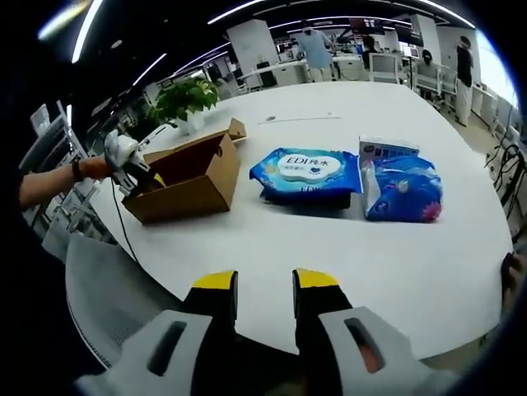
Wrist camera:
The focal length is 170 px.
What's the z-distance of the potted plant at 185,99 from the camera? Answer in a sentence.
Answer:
The depth is 0.652 m.
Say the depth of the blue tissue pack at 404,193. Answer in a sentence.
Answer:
The blue tissue pack at 404,193 sits about 0.180 m away.
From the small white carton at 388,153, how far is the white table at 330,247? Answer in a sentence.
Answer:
I get 0.191 m.
